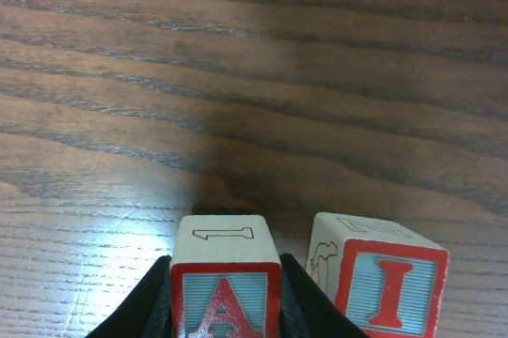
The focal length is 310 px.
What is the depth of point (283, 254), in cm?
8.1
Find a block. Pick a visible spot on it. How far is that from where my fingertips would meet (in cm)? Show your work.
Where the fingertips would meet: pixel (220, 279), depth ≈ 9.5 cm
Block: pixel (225, 268), depth ≈ 7.6 cm
Ahead = object depth - fingertip depth = 7.6 - 9.5 = -1.9 cm
Right of the fingertips ≈ 0.1 cm
Down from the fingertips ≈ -1.0 cm
Distance = √(ahead² + right² + down²) = √((-1.9)² + 0.1² + (-1.0)²) = 2.1 cm
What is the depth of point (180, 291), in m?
0.076
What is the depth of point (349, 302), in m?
0.086
